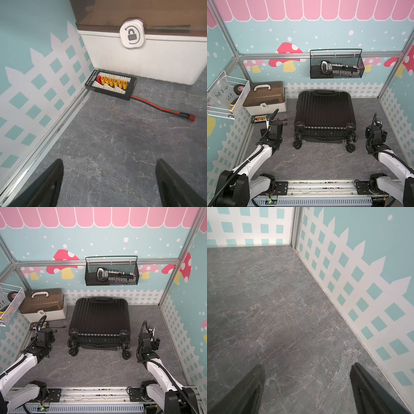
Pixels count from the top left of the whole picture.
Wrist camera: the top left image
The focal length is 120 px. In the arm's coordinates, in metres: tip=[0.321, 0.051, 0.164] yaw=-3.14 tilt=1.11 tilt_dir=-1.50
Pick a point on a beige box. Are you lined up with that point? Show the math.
Beige box: pixel (146, 59)
Going straight down, the gripper lands at: (119, 181)
Error right in the image ≈ 0.086 m
Error up in the image ≈ 0.229 m
Image right, in the arm's axes = (cos(yaw), sin(yaw)) = (cos(-3.14), sin(-3.14)) = (-1.000, -0.002)
Image up, in the arm's axes = (-sin(yaw), cos(yaw)) = (0.002, -1.000)
Move = error right * image right + error up * image up = 0.086 * (-1.000, -0.002) + 0.229 * (0.002, -1.000) = (-0.086, -0.229) m
New position = tip + move = (0.321, 0.051) + (-0.086, -0.229) = (0.235, -0.178) m
Distance to move = sqrt((-0.086)^2 + (-0.229)^2) = 0.245 m
Lined up (within 0.02 m)? 0.245 >= 0.02, so no
